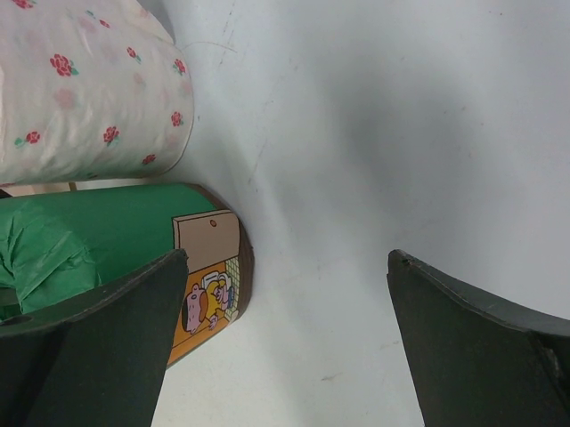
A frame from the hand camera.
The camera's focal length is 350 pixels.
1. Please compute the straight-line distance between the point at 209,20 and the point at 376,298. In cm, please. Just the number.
19.7
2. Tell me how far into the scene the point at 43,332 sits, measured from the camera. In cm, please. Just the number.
6.2
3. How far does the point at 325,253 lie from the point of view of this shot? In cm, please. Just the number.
20.5
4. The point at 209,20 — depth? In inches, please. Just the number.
8.5
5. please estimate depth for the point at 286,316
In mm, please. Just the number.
224
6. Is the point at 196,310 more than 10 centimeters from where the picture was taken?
Yes
